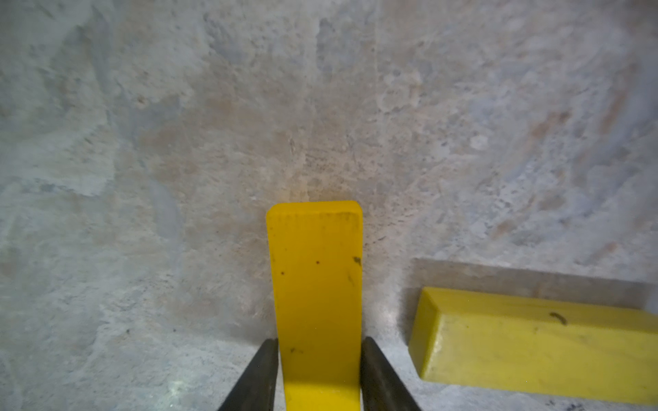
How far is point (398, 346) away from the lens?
0.309ft

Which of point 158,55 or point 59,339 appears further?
point 59,339

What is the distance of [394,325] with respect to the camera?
0.091 meters

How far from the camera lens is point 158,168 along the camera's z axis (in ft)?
0.260

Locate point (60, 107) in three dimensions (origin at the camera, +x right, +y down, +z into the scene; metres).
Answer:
(-0.085, -0.034, 0.075)

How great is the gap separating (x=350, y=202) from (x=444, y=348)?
5.5 centimetres

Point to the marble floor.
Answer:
(320, 106)

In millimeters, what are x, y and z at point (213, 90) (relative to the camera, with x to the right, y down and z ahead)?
(-34, -37, 73)

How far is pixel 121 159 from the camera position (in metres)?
0.079

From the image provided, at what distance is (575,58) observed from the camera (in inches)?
2.60

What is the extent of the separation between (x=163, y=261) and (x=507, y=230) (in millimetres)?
126

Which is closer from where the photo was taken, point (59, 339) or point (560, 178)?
point (560, 178)

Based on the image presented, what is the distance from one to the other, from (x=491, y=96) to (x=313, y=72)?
0.055 metres

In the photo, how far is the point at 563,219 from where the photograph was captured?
78 millimetres

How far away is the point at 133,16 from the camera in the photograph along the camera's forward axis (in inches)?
2.68

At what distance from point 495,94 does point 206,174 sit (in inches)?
3.77

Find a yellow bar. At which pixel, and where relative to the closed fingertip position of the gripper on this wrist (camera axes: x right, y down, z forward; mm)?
(317, 270), offset (-1, -34, -21)

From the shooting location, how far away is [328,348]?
8.1cm

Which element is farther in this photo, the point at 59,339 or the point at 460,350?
the point at 59,339
